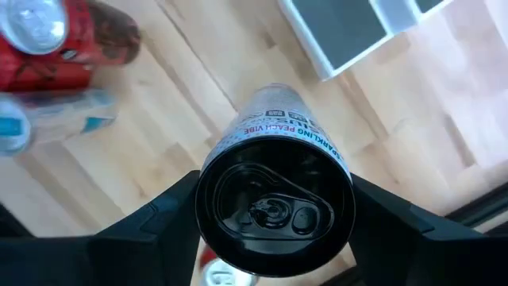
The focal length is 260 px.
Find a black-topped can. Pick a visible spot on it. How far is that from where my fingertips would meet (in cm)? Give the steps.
Where the fingertips would meet: at (278, 185), depth ≈ 10.9 cm
Black-topped can: at (275, 199), depth ≈ 9.2 cm
Forward = object depth - fingertip depth = 9.2 - 10.9 = -1.7 cm
Right of the fingertips ≈ -0.2 cm
Down from the fingertips ≈ 0.2 cm
Distance = √(forward² + right² + down²) = √((-1.7)² + (-0.2)² + 0.2²) = 1.7 cm
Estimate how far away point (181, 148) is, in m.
0.347
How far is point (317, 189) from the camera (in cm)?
9.1
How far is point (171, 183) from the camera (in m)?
0.360
